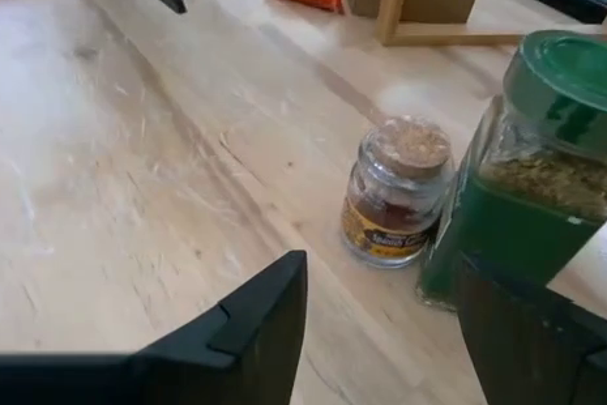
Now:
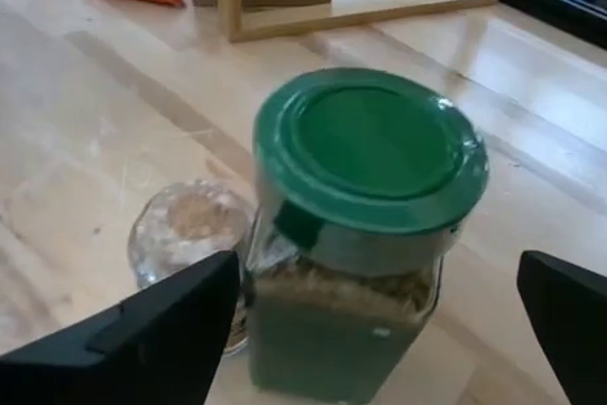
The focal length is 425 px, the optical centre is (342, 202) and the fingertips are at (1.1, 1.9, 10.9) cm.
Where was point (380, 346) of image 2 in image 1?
[569, 234]
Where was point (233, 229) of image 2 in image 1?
[441, 151]
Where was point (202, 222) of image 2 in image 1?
[420, 143]
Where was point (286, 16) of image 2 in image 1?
[432, 29]
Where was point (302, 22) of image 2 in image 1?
[445, 36]
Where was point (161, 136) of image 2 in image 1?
[332, 106]
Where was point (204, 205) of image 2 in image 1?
[420, 132]
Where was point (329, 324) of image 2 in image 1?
[534, 211]
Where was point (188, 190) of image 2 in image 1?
[406, 122]
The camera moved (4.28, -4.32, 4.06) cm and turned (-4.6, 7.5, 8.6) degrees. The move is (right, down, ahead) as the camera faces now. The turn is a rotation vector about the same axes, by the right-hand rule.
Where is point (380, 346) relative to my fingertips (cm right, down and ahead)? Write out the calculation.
In image 1: (569, 234)
Lens distortion: small
With the camera's turn undone = (569, 234) rotated by (4.6, -7.5, -8.6) degrees = (502, 171)
Disparity in y = 171 − 346 = -175 px
Pixels from centre = 171 − 202 = -31 px
Depth = (focal length × move down − pixels from centre × move ahead) / disparity = (425 × (-4.32) − (-31) × 4.06) / (-175) = (-1836 − (-125.86)) / (-175) = -1710.14 / (-175) = 9.8 cm
Right of the camera = (x − centre x) × depth / focal length = (380 − 342) × 9.8 / 425 = 0.9 cm
Down from the camera = (y − centre y) × depth / focal length = (346 − 202) × 9.8 / 425 = 3.3 cm
From the fingertips = (right, down, depth) − fingertips = (0.9, 3.3, 9.8) − (1.1, 1.9, 10.9) = (-0.2, 1.4, -1.1) cm
Between the fingers? yes
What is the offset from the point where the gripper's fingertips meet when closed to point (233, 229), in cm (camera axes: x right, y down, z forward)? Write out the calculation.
In image 1: (441, 151)
Lens distortion: small
With the camera's turn undone = (441, 151) rotated by (4.6, -7.5, -8.6) degrees = (374, 107)
Disparity in x = 374 − 233 = 141 px
Pixels from centre = 374 − 342 = 32 px
Depth = (focal length × move right − pixels from centre × move ahead) / disparity = (425 × 4.28 − 32 × 4.06) / 141 = (1819 − 129.92) / 141 = 1689.08 / 141 = 12.0 cm
Right of the camera = (x − centre x) × depth / focal length = (233 − 342) × 12.0 / 425 = -3.1 cm
Down from the camera = (y − centre y) × depth / focal length = (229 − 202) × 12.0 / 425 = 0.8 cm
From the fingertips = (right, down, depth) − fingertips = (-3.1, 0.8, 12.0) − (1.1, 1.9, 10.9) = (-4.2, -1.1, 1.1) cm
Between the fingers? maybe
